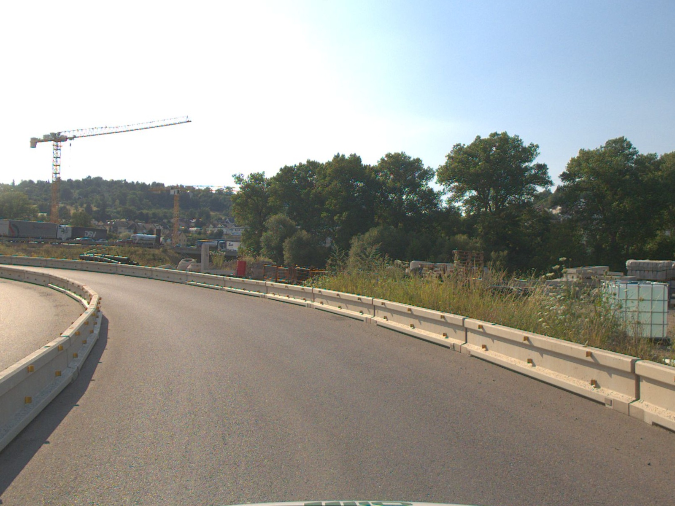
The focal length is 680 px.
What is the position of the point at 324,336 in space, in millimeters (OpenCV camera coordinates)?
(-242, 1416, 12122)

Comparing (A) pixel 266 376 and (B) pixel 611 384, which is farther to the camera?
(A) pixel 266 376

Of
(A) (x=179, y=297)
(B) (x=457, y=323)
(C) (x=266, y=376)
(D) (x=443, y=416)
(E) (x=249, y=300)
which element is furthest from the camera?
(A) (x=179, y=297)

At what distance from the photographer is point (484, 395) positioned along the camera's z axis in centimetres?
732

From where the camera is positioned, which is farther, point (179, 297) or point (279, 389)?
point (179, 297)

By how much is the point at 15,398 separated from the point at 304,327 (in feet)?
26.0

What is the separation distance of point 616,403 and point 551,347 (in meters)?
1.34

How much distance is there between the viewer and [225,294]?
2302cm

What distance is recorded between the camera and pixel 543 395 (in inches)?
284

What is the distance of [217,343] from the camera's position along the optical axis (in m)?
11.2

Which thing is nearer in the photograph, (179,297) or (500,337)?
(500,337)

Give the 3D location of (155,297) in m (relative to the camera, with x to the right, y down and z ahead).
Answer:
(-6.03, 1.38, 22.35)

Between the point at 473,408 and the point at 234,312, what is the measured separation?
1070cm

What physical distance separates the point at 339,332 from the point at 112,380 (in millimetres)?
5292

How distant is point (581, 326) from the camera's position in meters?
8.33

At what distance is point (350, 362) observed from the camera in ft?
30.9

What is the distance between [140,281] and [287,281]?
10.6m

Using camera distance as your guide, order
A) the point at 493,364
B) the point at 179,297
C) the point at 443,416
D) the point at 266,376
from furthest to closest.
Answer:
the point at 179,297 → the point at 493,364 → the point at 266,376 → the point at 443,416

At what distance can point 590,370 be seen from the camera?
729 centimetres

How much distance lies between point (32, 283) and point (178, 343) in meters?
19.9

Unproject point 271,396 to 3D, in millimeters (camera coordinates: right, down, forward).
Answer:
(-704, 1447, 7222)

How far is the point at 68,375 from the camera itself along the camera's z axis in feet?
24.9

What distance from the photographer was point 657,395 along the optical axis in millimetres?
6254
